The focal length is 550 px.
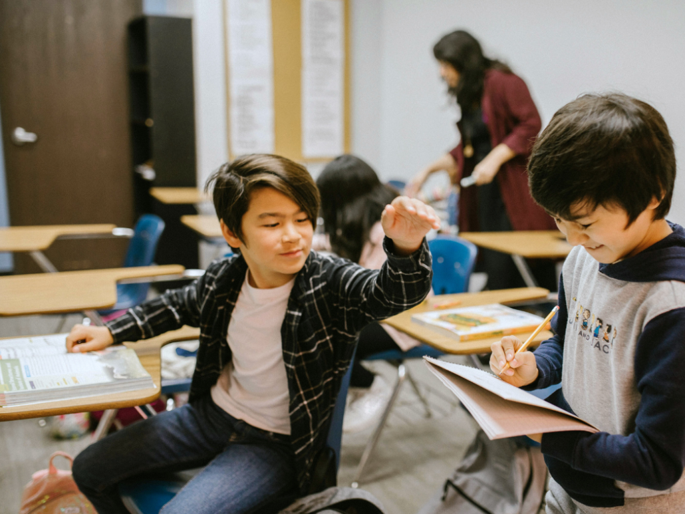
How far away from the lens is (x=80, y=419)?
2322mm

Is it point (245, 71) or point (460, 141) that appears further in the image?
point (245, 71)

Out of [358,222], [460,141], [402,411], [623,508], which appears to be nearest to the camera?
[623,508]

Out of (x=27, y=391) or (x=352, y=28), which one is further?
(x=352, y=28)

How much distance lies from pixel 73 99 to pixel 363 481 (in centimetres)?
449

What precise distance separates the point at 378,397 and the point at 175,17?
12.3 ft

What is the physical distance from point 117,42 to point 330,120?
2093 millimetres

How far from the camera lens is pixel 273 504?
1135mm

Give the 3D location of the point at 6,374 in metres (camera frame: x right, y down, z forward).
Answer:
(-0.71, 0.25, 1.16)

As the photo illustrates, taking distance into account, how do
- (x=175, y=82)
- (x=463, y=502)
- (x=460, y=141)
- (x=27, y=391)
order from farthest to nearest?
1. (x=175, y=82)
2. (x=460, y=141)
3. (x=463, y=502)
4. (x=27, y=391)

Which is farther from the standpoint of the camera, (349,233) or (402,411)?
(402,411)

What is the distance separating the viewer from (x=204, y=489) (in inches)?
42.9

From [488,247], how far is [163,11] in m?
4.36

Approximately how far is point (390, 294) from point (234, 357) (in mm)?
473

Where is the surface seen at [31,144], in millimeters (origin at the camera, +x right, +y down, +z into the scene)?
(-2757, -997, 4902)

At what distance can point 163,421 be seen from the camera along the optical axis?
51.7 inches

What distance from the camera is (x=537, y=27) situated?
3.45 meters

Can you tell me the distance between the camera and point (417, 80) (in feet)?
15.8

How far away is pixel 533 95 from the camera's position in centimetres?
352

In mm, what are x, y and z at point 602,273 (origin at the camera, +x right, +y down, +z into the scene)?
(409, 26, 872)

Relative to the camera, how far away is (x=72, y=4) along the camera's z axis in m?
4.87

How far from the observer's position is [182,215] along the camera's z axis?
14.4 ft

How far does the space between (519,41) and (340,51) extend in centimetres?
215
